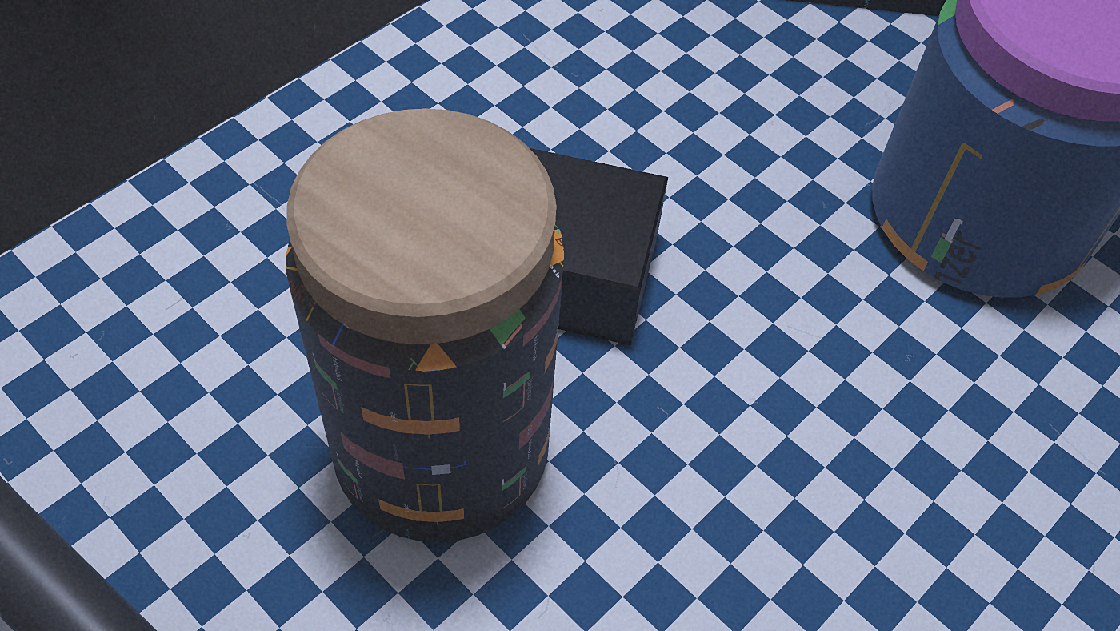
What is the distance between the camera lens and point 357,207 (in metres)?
0.268

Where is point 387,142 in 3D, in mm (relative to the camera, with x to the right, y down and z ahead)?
(-41, -42, 279)

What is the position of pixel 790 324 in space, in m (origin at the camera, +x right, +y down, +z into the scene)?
(0.080, 0.003, 0.406)

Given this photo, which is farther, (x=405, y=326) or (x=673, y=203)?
(x=673, y=203)

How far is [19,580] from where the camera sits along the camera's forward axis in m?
0.272

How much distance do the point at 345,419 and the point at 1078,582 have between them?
0.228 metres

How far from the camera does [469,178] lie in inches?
10.80

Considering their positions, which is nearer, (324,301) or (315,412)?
(324,301)

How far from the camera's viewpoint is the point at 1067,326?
1.348ft

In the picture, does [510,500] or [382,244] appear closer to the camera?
[382,244]

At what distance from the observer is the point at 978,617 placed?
34.9 cm

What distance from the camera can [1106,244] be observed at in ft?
1.420

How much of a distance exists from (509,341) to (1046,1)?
0.203 meters

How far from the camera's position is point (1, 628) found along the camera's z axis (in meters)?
0.333

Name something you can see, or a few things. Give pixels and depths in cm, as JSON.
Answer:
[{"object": "jar", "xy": [429, 316], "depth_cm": 25.4}]

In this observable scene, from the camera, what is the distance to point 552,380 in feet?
1.056

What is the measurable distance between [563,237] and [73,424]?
16.8 centimetres

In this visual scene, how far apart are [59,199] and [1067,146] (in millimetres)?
1400
